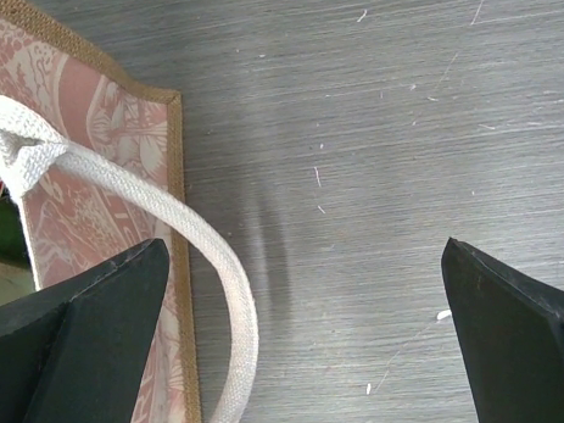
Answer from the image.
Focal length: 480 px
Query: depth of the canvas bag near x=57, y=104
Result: 25.7 centimeters
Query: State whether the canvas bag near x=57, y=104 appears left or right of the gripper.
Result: Left
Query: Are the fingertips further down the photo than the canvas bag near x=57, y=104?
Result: Yes
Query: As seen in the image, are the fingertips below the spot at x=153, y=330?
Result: No
